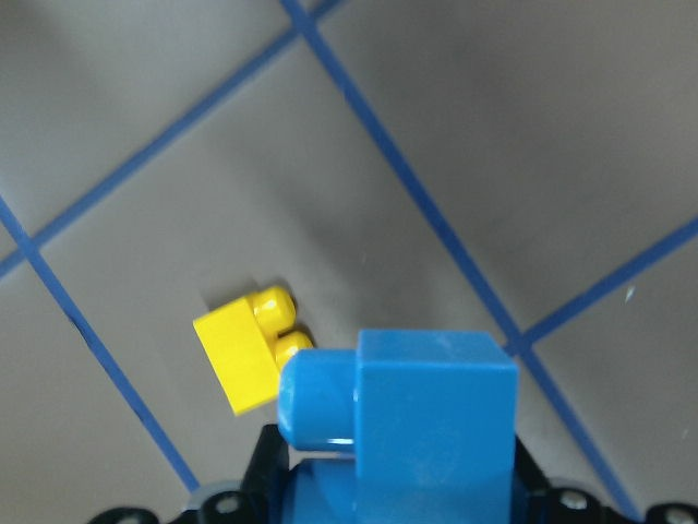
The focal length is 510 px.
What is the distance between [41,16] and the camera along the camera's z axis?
12.25 inches

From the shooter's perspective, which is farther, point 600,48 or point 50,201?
point 50,201

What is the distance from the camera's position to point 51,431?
342mm

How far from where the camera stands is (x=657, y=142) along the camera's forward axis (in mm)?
285

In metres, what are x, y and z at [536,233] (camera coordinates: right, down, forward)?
(0.108, -0.018, 0.297)

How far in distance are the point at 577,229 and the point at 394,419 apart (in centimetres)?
22.3

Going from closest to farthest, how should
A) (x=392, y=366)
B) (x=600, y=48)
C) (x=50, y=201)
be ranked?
(x=392, y=366) < (x=600, y=48) < (x=50, y=201)

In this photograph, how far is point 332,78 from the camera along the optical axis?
298 mm

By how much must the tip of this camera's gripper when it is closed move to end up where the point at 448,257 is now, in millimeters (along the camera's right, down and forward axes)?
(46, -62, 143)

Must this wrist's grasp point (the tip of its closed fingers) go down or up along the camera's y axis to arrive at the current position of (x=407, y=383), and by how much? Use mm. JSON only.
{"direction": "up", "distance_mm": 30}

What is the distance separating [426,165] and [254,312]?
132 millimetres

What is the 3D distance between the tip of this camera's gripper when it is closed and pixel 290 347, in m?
0.145

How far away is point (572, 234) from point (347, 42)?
172 mm

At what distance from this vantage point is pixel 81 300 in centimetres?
32.9

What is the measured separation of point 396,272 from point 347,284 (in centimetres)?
3.1

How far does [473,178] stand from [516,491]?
0.689ft

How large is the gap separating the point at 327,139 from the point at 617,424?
0.244 meters

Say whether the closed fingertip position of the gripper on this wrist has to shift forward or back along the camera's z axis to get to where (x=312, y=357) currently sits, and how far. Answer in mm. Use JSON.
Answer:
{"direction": "back", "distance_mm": 27}

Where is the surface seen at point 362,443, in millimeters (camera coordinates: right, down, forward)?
(3, 42, 117)

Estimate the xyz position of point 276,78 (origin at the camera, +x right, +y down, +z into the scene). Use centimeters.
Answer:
(-4.5, -11.1, 30.1)

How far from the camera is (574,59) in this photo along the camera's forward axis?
285 mm

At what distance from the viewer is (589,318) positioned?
0.299 m

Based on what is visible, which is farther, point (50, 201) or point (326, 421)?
point (50, 201)

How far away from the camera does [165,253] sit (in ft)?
1.048

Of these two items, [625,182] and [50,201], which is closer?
[625,182]

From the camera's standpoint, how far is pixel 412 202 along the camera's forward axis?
0.302 m

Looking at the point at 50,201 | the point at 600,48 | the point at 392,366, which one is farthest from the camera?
the point at 50,201
